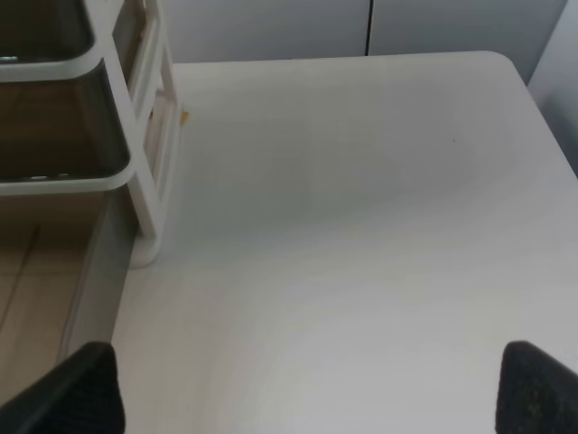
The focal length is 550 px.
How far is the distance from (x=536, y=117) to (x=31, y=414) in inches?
22.85

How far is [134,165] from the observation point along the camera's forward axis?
38.2 centimetres

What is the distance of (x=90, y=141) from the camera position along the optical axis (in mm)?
367

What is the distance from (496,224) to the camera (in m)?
0.48

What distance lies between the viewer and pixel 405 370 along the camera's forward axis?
0.40m

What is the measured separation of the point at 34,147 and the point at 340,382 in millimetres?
260

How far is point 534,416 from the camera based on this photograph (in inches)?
3.77

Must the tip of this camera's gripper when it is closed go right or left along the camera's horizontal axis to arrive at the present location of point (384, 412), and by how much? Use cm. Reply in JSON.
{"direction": "right", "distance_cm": 6.1}

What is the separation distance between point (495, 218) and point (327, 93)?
220mm

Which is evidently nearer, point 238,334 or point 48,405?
point 48,405

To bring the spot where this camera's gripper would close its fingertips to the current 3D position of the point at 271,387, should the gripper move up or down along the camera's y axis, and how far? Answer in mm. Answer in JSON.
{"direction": "down", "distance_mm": 88}

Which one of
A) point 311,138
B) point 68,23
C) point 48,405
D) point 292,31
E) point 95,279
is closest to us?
point 48,405

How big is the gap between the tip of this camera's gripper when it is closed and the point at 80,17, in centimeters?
25.2

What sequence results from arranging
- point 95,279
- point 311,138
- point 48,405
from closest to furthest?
point 48,405 < point 95,279 < point 311,138

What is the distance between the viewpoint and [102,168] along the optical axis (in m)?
0.38

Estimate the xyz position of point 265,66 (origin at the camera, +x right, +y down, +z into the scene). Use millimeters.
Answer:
(-28, -170, 618)

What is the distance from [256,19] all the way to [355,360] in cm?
43.6

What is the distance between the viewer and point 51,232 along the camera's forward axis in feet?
1.47

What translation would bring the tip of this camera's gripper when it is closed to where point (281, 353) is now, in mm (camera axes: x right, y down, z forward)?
(-9, 69, 280)

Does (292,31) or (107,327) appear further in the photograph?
(292,31)

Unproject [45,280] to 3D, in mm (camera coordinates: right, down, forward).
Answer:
(-188, 48, 426)

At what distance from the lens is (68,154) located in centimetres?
36.7

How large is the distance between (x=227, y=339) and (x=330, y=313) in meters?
0.08

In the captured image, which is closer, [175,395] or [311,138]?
[175,395]

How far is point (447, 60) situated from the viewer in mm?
632

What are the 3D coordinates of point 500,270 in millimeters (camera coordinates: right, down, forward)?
(170, 43, 450)

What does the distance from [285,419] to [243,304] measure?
9.3 centimetres
